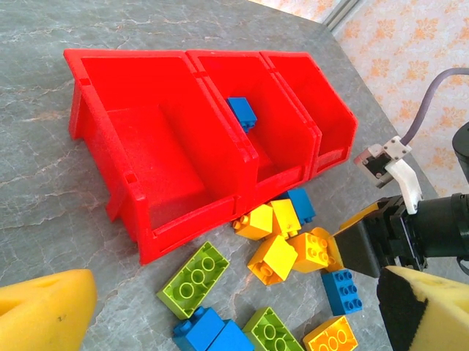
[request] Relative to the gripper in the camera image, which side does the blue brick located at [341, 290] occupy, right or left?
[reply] right
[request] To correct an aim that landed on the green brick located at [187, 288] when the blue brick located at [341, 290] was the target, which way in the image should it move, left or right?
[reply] right
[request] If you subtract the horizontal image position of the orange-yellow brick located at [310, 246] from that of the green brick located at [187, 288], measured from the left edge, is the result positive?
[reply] no
